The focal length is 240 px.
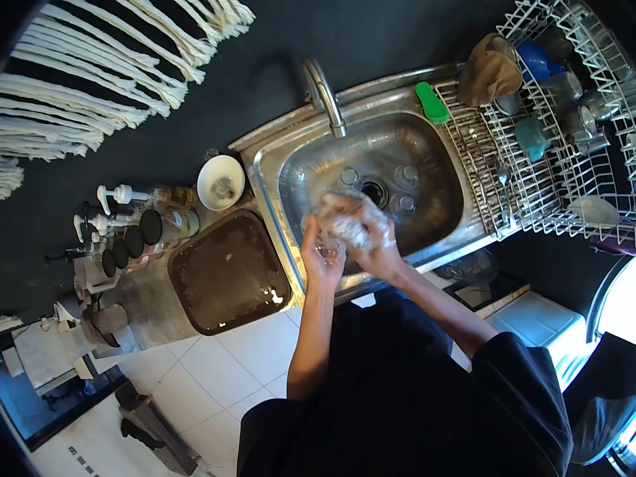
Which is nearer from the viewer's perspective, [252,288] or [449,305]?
[449,305]

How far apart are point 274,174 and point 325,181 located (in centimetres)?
16.7

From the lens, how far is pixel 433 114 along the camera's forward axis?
0.505 meters

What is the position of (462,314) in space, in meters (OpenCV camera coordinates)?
(0.226, 0.119, 0.321)

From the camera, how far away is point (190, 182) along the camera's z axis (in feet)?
2.152

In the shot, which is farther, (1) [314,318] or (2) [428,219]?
(2) [428,219]

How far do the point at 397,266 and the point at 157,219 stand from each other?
1.837ft

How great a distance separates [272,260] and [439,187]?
20.78 inches

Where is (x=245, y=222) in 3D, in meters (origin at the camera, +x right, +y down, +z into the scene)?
(-0.207, -0.045, 0.670)

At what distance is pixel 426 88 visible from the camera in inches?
19.65

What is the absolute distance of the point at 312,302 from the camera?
1.304 ft

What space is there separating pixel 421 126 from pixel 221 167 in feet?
1.907

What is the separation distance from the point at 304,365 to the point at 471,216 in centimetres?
53.8

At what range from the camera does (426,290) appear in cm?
33.7

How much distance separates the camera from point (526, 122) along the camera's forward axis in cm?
42.2

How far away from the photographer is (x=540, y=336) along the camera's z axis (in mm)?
527

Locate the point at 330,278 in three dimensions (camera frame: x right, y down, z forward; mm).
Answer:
(20, 67, 406)

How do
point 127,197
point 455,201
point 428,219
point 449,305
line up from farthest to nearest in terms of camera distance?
point 428,219 → point 455,201 → point 127,197 → point 449,305

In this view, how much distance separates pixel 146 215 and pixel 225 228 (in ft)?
0.795

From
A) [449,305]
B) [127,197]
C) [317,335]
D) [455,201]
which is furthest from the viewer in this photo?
[455,201]

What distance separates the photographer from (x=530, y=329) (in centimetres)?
59.8

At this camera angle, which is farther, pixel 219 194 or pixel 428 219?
pixel 428 219

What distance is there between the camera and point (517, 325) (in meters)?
0.665
